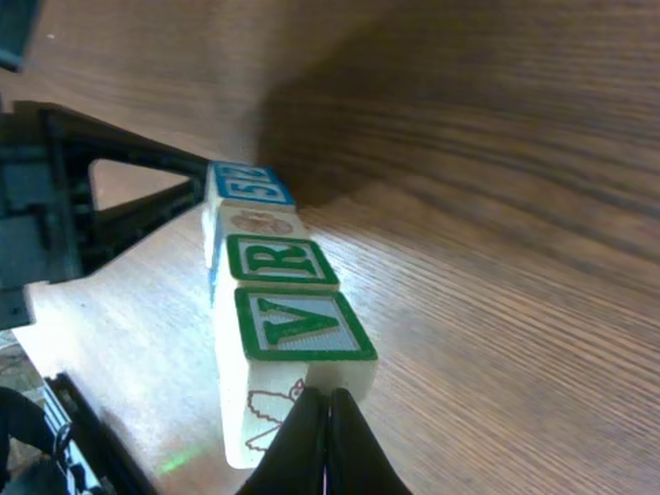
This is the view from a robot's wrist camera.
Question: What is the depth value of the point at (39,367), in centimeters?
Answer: Approx. 58.1 centimeters.

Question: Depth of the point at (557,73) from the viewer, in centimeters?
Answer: Approx. 13.4 centimeters.

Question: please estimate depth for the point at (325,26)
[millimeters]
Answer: Approx. 192 millimeters.

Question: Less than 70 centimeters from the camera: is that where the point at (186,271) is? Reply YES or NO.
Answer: YES.

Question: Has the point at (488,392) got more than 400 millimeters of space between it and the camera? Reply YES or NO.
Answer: NO.

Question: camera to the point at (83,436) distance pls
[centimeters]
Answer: Approx. 43.2 centimeters.

